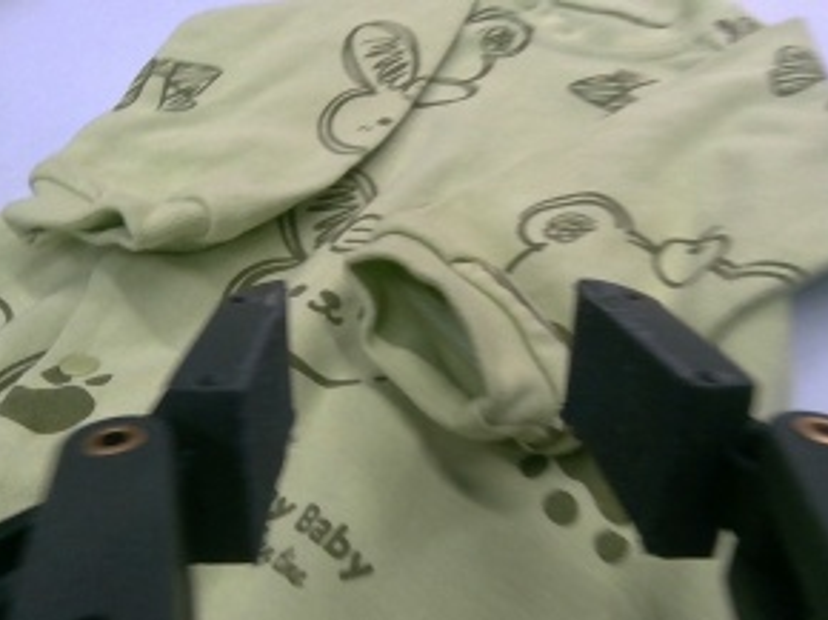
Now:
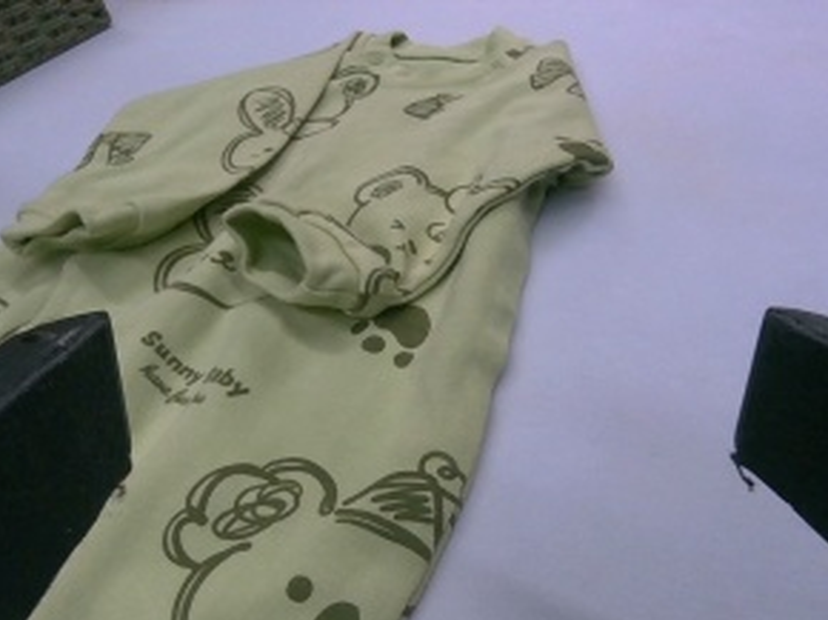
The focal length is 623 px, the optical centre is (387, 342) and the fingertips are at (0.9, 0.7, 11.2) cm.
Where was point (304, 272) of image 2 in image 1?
[477, 386]
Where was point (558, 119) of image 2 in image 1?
[826, 157]
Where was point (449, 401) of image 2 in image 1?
out of view
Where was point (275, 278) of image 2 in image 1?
[414, 367]
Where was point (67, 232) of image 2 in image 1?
[101, 231]
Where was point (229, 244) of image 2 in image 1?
[336, 280]
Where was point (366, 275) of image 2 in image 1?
[563, 396]
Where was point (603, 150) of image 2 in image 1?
out of view
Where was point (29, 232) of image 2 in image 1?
[47, 223]
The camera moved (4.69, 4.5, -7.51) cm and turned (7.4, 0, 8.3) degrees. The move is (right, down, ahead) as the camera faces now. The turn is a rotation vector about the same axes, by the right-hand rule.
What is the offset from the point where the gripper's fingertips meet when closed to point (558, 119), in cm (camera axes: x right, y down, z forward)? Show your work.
Same point in image 1: (826, 157)
Lens distortion: small
Corrected for the turn = (826, 157) rotated by (-7.4, 0, -8.3) degrees = (786, 183)
Parallax in x = 786 - 558 = 228 px
Pixels from centre = 786 - 387 = 399 px
Depth = (focal length * move right - pixels from centre * move ahead) / parallax = (623 * 4.69 - 399 * (-7.51)) / 228 = (2921.87 - (-2996.49)) / 228 = 5918.36 / 228 = 26.0 cm
Right of the camera = (x - centre x) * depth / focal length = (558 - 387) * 26.0 / 623 = 7.1 cm
Down from the camera = (y - centre y) * depth / focal length = (119 - 342) * 26.0 / 623 = -9.3 cm
Offset = (right, down, depth) - fingertips = (7.1, -9.3, 26.0) - (0.9, 0.7, 11.2) = (6.2, -10.0, 14.8) cm
Between the fingers? no
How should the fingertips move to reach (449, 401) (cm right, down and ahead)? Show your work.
Same point in image 1: out of view, so can't triangulate
Depth ≈ 17.4 cm
Right of the camera = (x - centre x) * depth / focal length = (449 - 387) * 17.4 / 623 = 1.7 cm
Down from the camera = (y - centre y) * depth / focal length = (401 - 342) * 17.4 / 623 = 1.6 cm
Offset = (right, down, depth) - fingertips = (1.7, 1.6, 17.4) - (0.9, 0.7, 11.2) = (0.8, 0.9, 6.2) cm
Between the fingers? no
